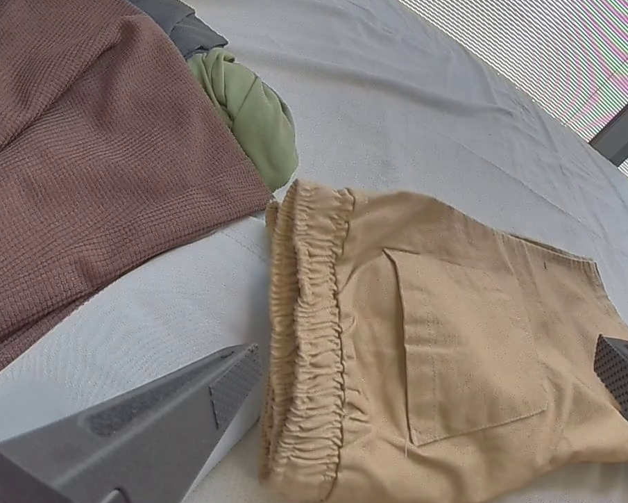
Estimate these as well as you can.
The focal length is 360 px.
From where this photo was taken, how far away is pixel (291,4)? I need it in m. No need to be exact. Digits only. 0.48
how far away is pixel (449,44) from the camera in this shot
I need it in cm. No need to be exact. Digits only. 82
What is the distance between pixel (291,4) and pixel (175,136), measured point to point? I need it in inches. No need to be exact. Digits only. 16
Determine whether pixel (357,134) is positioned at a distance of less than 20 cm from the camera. No
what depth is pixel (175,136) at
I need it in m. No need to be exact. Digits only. 0.21
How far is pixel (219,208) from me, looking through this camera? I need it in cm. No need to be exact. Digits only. 21
